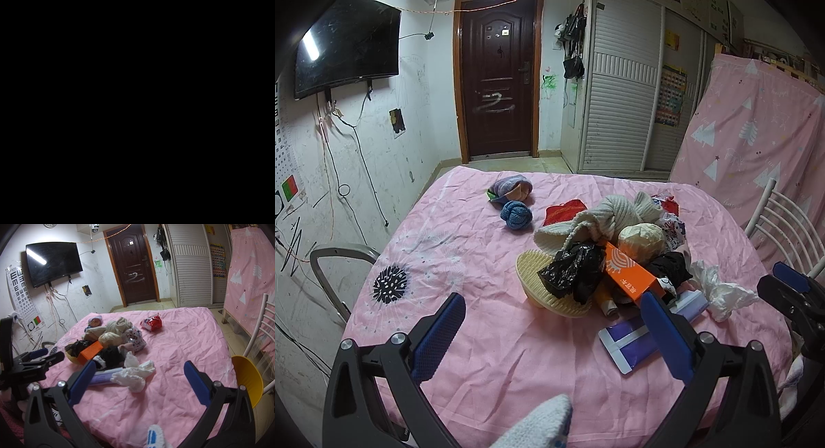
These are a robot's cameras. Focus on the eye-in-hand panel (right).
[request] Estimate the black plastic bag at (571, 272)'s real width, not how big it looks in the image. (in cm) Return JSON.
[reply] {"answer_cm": 5}
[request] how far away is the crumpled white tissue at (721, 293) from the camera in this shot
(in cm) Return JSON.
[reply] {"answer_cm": 16}
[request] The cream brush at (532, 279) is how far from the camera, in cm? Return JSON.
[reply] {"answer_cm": 17}
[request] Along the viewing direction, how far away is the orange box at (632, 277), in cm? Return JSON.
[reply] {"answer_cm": 16}
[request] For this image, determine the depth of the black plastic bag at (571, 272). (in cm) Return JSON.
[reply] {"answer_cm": 16}
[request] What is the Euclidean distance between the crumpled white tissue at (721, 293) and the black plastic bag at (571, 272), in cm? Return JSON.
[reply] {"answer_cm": 16}
